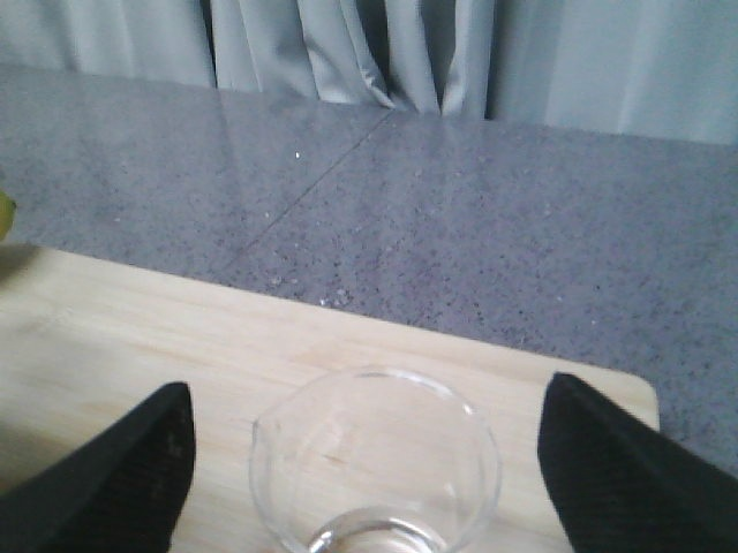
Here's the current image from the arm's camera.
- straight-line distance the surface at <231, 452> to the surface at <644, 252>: 25.2 cm
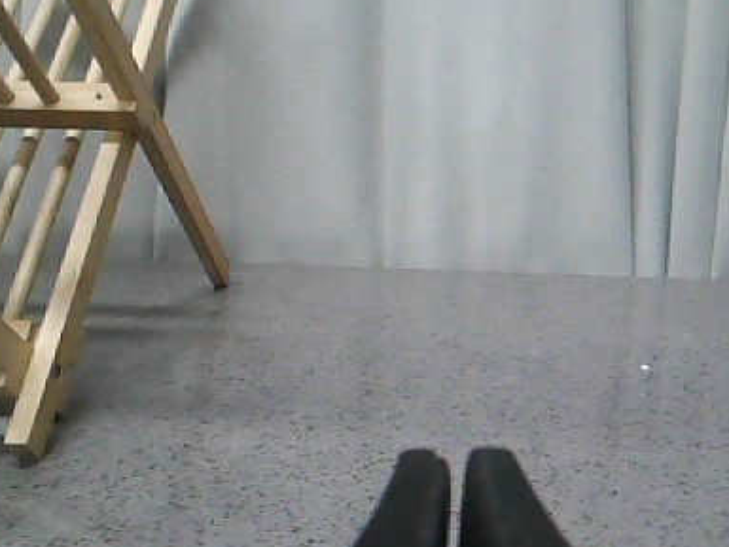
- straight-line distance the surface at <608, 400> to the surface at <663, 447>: 5.7 cm
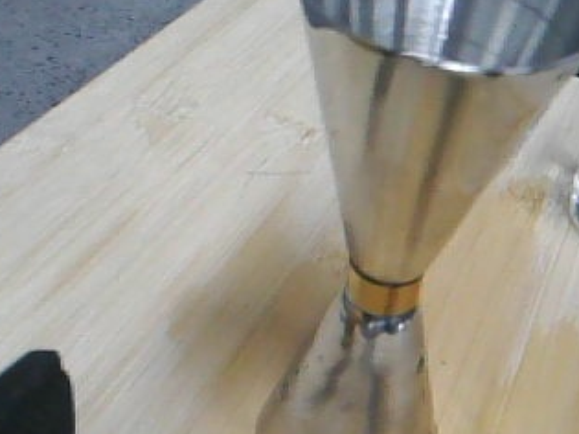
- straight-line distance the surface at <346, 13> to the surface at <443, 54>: 2.2 cm
